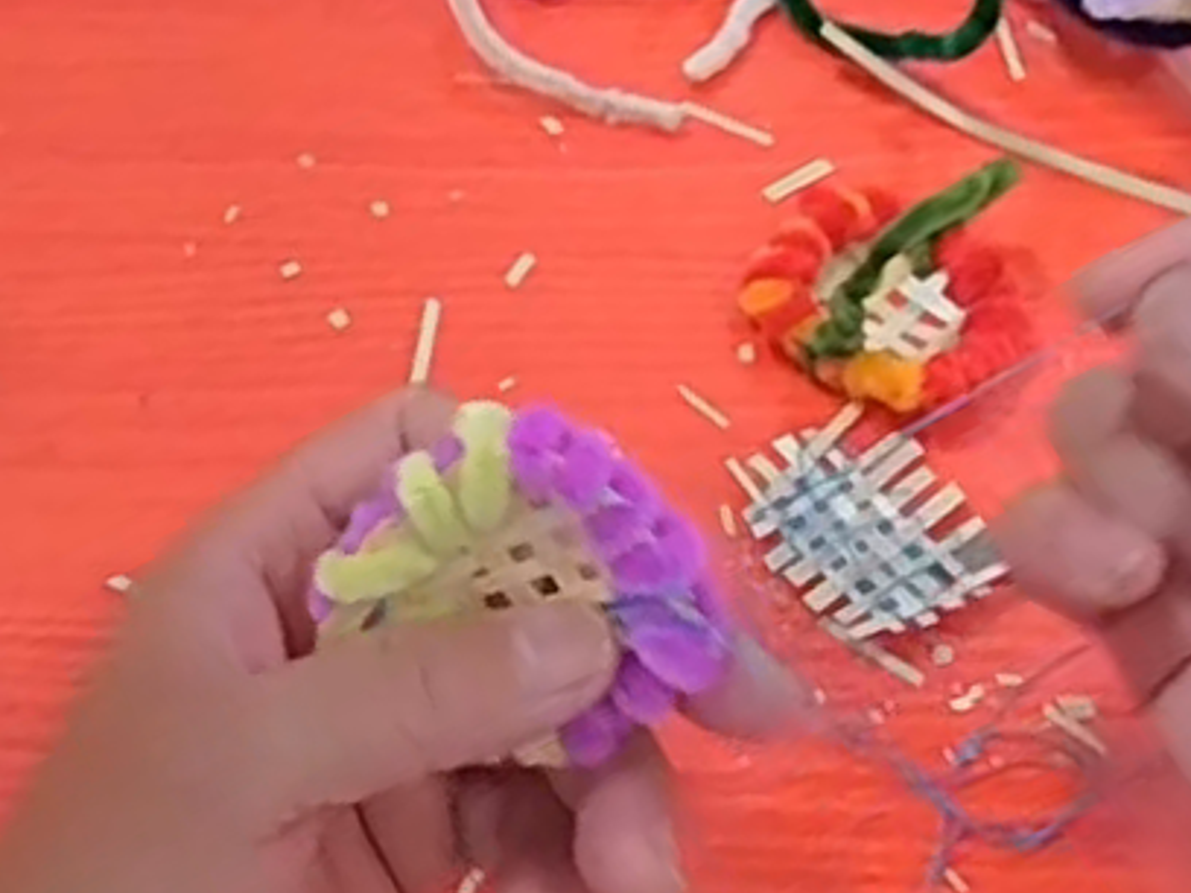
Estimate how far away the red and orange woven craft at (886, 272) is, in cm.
36.4
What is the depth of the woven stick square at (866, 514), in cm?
35.1
